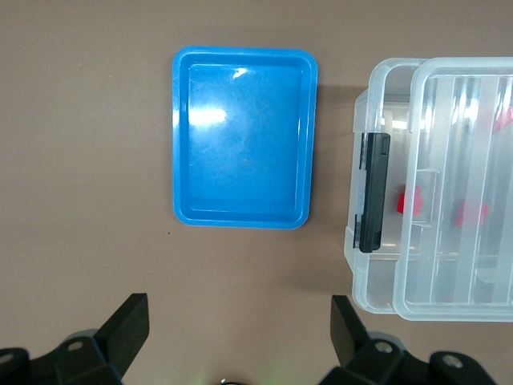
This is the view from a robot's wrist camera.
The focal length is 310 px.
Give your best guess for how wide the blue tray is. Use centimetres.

26.2 centimetres

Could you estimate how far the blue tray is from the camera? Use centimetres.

59.5 centimetres

